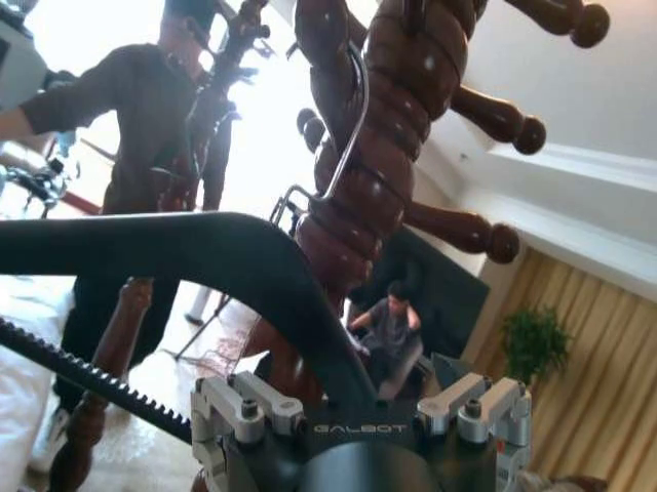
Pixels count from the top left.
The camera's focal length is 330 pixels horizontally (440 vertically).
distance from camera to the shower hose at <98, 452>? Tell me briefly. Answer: No shower hose in view, so I can't say.
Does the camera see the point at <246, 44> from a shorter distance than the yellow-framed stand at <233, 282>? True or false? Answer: I can't find the yellow-framed stand in this picture.
is there a turned wooden coat stand here
True or false? Answer: True
